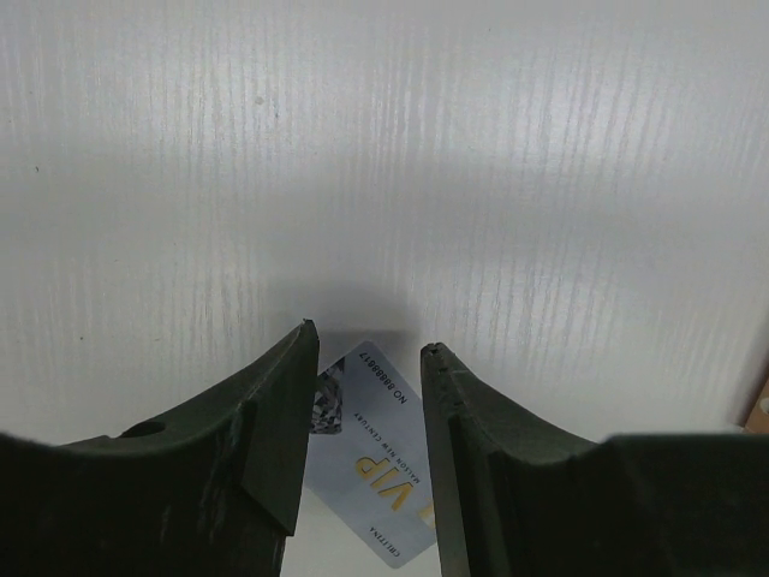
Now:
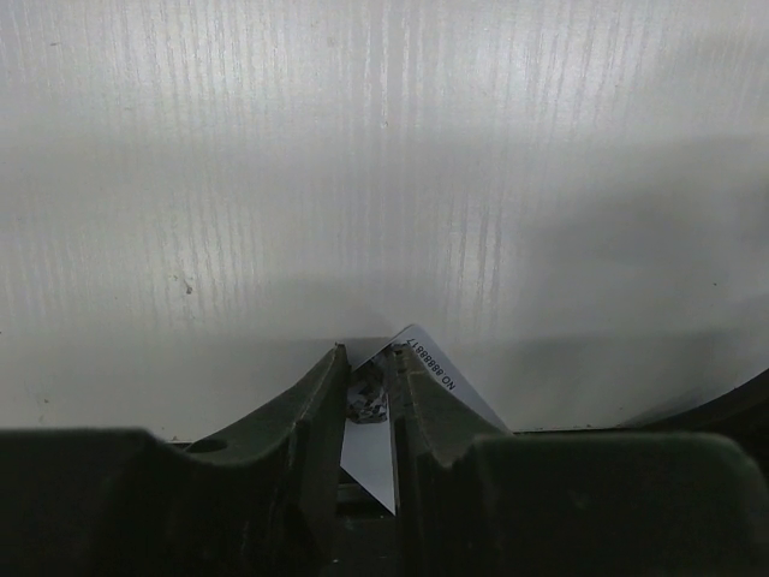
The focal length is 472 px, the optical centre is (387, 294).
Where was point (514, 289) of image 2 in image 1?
hidden
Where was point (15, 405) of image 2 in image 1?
out of view
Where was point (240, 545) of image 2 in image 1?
on the gripper
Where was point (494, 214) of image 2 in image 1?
hidden
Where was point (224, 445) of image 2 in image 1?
on the gripper
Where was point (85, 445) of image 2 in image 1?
on the gripper
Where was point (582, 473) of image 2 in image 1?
on the gripper
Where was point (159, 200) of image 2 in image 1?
hidden
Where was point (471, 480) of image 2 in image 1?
on the gripper
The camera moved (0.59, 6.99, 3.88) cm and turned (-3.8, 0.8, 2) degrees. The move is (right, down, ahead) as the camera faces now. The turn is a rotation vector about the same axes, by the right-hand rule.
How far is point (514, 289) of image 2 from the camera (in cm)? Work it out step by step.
Same point in image 1: hidden, so can't triangulate
Estimated depth ≈ 15.2 cm
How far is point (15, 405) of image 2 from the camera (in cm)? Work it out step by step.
Same point in image 1: out of view, so can't triangulate
Estimated depth ≈ 14.4 cm
